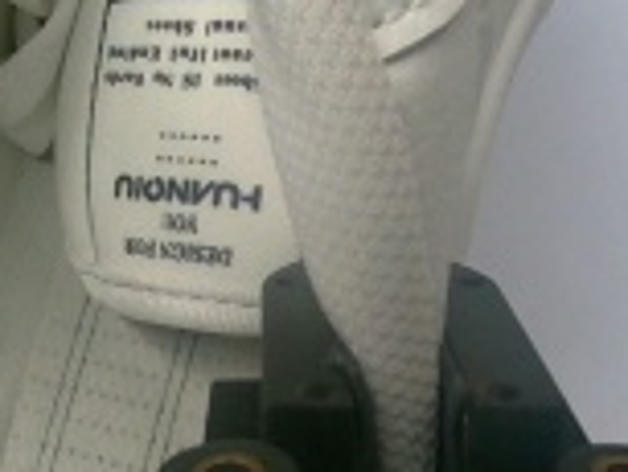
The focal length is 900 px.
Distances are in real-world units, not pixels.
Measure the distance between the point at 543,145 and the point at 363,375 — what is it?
0.776 feet

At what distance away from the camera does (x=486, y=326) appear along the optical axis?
9.2 centimetres

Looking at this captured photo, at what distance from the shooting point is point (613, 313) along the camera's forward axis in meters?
0.28

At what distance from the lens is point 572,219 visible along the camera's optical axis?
11.57 inches

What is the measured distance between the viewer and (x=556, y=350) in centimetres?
28.4

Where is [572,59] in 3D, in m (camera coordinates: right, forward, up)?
(0.088, 0.310, 0.060)

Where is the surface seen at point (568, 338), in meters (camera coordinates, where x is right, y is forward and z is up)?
(0.081, 0.284, -0.033)

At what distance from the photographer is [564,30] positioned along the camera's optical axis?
31.5cm

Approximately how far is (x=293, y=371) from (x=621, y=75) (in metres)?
0.25

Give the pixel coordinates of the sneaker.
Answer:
(248, 96)

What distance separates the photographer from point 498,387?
80 millimetres

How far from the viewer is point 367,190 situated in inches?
3.32

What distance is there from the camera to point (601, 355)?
0.28 meters
